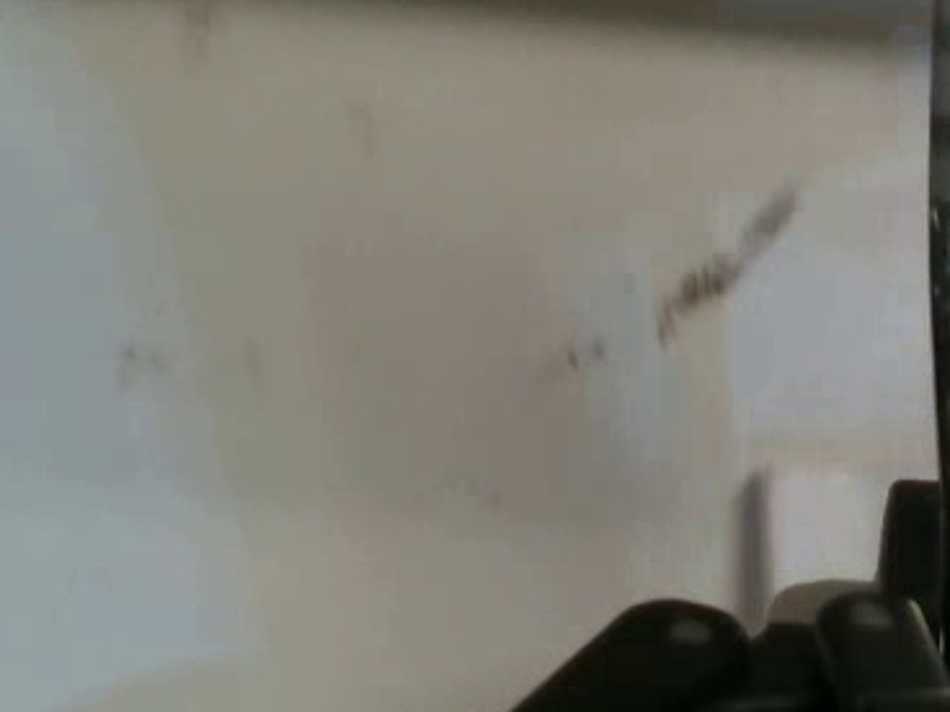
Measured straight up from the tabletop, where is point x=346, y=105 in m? 0.000
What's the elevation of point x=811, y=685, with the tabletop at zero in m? 0.205
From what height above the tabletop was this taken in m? 0.345
